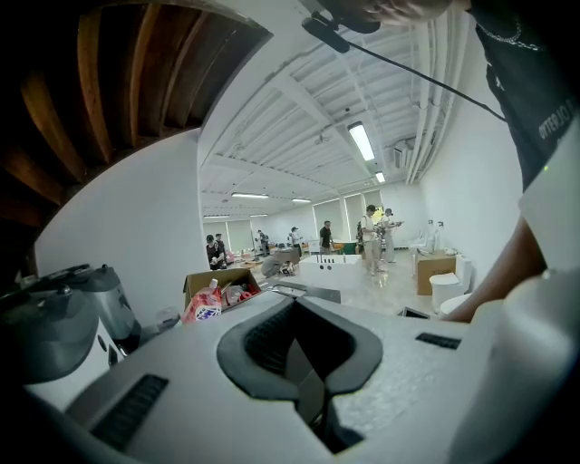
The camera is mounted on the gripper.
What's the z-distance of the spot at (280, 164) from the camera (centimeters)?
The camera is 291.4 cm from the spot at (280, 164).
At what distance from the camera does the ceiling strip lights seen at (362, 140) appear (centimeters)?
Close to 161.4 cm.
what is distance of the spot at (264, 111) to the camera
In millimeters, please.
I'd estimate 1357 mm.
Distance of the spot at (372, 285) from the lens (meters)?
Depth: 2.703 m.
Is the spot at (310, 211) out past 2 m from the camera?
Yes.
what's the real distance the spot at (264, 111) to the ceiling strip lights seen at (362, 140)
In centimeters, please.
They're about 138.0 cm apart.
